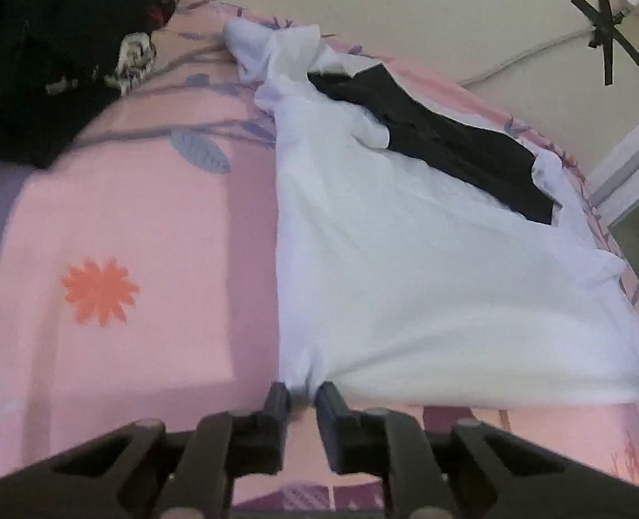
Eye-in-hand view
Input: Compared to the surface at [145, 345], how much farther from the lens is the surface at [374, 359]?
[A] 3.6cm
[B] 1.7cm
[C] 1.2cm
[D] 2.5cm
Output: [A]
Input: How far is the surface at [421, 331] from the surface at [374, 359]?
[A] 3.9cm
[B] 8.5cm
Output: [A]
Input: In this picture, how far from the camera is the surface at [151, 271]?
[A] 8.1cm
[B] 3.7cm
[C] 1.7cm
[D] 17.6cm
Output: [D]
